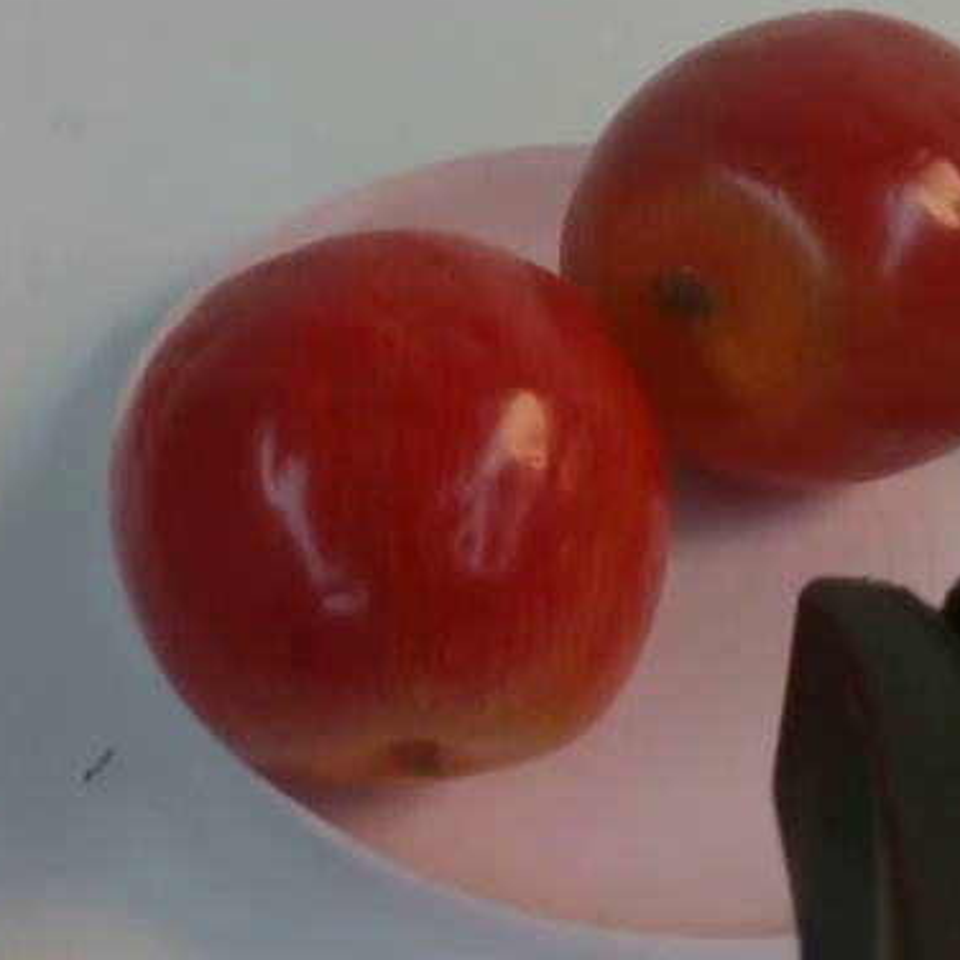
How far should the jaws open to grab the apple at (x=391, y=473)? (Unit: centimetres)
7.8

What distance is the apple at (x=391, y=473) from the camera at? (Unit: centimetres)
19.3

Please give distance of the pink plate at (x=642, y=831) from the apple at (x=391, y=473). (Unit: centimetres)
8.5

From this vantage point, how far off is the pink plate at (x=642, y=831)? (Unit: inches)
9.4

